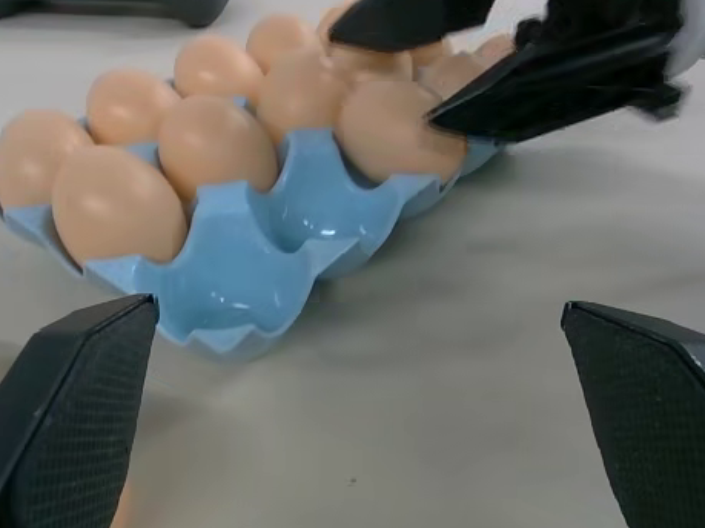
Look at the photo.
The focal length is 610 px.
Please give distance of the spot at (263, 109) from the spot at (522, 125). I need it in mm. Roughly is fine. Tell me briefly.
About 104 mm.
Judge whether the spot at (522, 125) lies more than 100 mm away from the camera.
yes
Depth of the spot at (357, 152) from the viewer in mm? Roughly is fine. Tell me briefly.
The camera is 233 mm from the spot at (357, 152).
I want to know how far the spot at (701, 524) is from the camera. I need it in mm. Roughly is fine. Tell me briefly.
It's about 69 mm away.
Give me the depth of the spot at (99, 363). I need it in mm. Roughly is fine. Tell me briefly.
About 74 mm from the camera.
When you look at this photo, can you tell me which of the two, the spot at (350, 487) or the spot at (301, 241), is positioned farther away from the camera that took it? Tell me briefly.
The spot at (301, 241) is more distant.
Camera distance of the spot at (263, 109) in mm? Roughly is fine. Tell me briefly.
Roughly 246 mm from the viewpoint.
